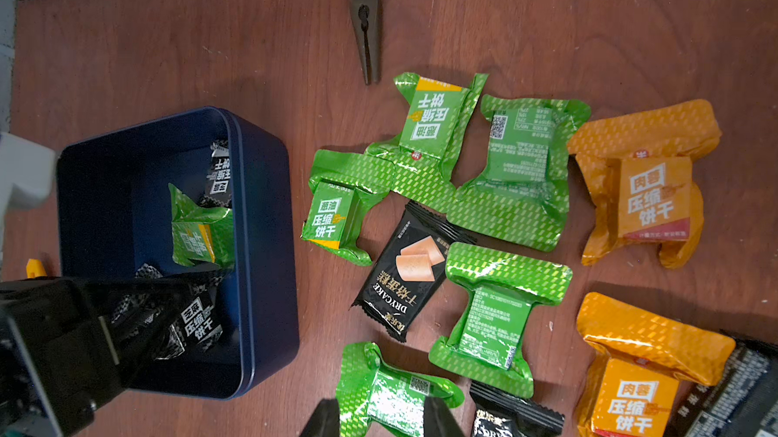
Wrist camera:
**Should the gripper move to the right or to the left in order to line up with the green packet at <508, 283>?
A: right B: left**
A: right

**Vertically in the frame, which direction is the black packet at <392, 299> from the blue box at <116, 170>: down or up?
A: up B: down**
B: down

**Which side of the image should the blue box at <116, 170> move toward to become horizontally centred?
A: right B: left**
A: right

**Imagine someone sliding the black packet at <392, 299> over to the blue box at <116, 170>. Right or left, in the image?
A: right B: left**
B: left

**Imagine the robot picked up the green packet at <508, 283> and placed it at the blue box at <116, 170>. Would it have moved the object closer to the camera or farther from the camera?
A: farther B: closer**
A: farther

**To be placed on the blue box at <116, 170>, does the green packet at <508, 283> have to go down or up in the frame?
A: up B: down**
A: up

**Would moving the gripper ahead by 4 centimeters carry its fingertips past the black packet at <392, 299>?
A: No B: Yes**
A: No

